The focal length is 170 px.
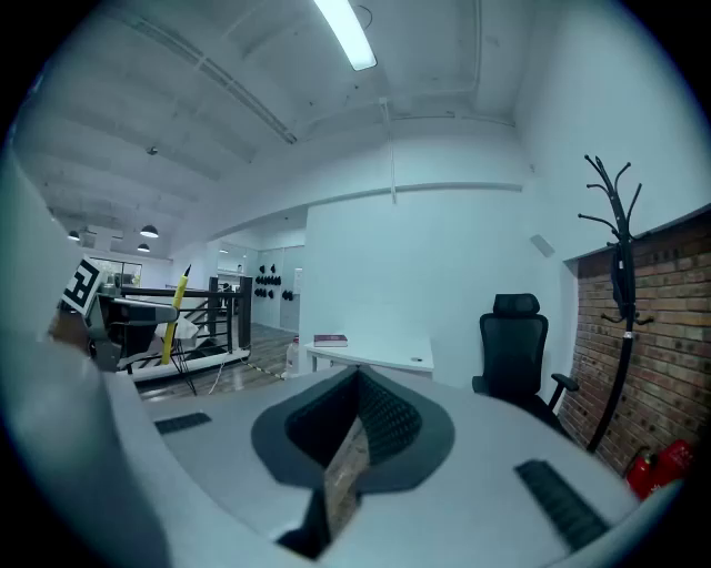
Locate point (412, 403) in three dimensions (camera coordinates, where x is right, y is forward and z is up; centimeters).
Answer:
(2.4, 6.3, -5.3)

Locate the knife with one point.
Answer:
[178,294]

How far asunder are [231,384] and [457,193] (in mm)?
3201

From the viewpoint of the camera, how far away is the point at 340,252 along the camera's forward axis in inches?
68.18

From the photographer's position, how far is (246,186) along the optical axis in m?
2.585

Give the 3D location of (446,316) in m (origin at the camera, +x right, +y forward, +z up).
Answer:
(0.737, 1.301, -0.277)

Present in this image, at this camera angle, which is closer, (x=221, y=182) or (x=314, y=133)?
(x=314, y=133)

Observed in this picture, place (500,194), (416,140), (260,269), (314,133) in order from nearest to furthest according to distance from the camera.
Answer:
(500,194) < (416,140) < (314,133) < (260,269)

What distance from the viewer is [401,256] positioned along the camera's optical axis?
1.489 m

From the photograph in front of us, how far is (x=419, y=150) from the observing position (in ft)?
4.687

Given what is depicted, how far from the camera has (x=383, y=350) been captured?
41.46 inches

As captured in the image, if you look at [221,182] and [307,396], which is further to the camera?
[221,182]

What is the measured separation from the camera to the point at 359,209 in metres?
1.694

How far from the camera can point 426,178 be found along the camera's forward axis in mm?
1392

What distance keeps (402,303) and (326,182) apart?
1648 mm

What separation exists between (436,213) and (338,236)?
1.006 meters

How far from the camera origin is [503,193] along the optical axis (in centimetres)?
115.8

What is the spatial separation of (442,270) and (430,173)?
0.949 metres
